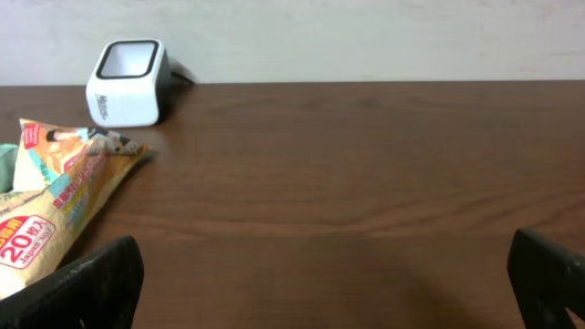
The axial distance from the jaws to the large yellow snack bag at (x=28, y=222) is 5.5 in.
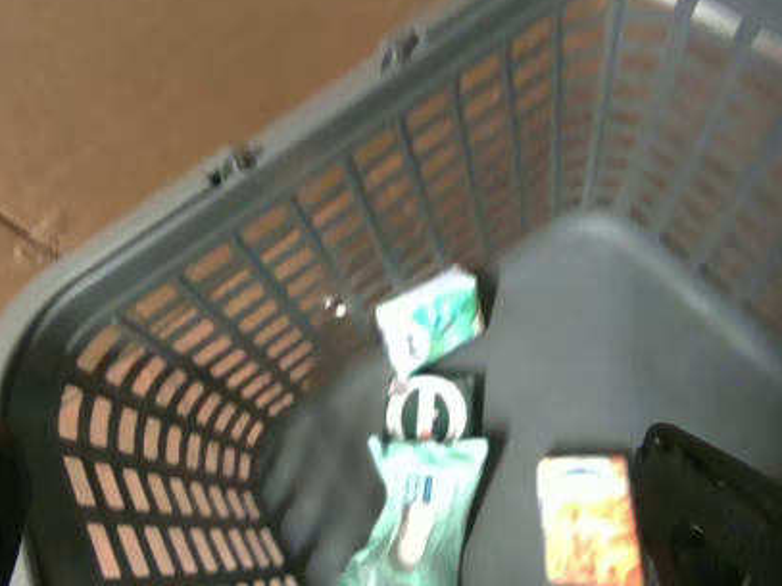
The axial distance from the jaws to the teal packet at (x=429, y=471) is 8.7 in.
